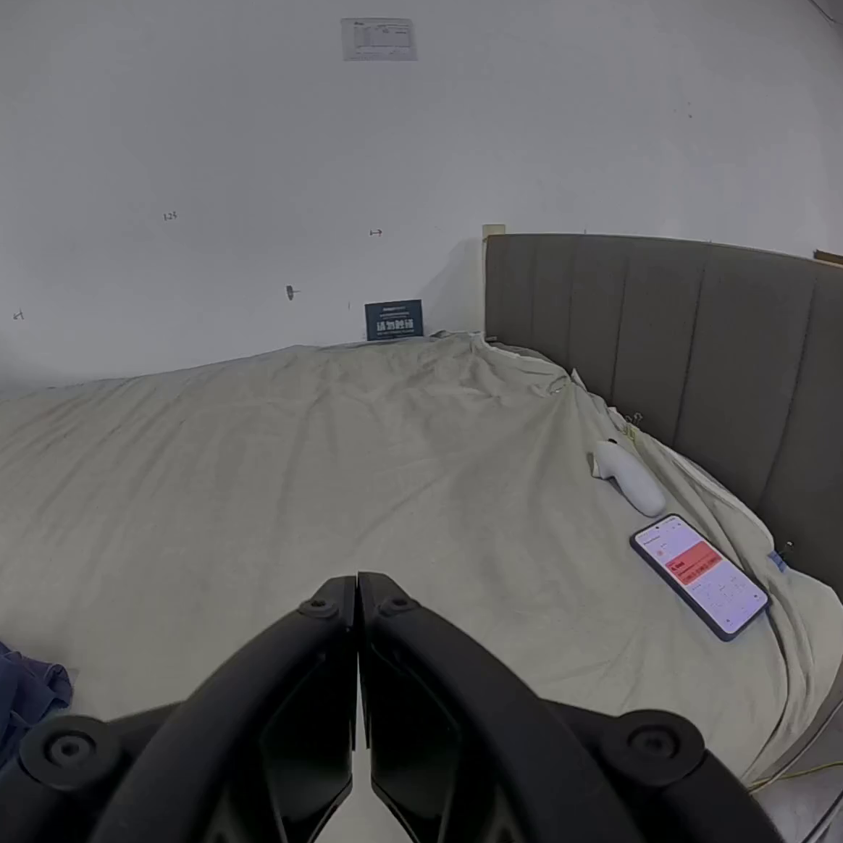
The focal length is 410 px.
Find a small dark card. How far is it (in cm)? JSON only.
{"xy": [387, 319], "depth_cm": 125.3}
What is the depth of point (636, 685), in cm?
22.8
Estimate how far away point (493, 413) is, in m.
0.663
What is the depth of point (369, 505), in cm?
48.2
